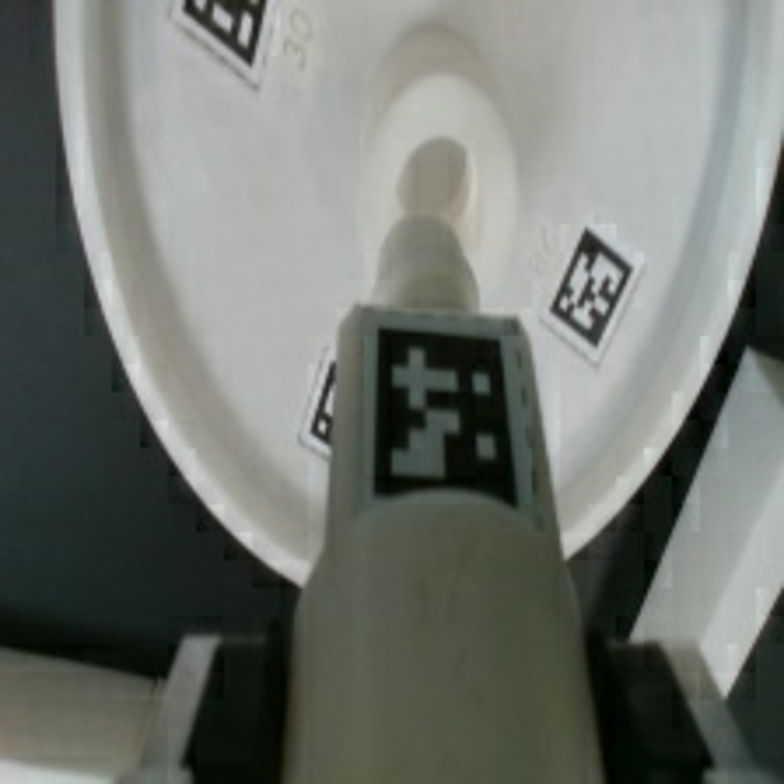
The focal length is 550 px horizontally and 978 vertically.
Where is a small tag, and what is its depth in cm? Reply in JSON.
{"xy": [593, 292], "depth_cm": 19.1}
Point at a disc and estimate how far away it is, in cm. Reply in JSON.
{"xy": [239, 169], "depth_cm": 17.2}
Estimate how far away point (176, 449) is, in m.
0.19
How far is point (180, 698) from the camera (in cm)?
7.8
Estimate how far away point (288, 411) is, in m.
0.20
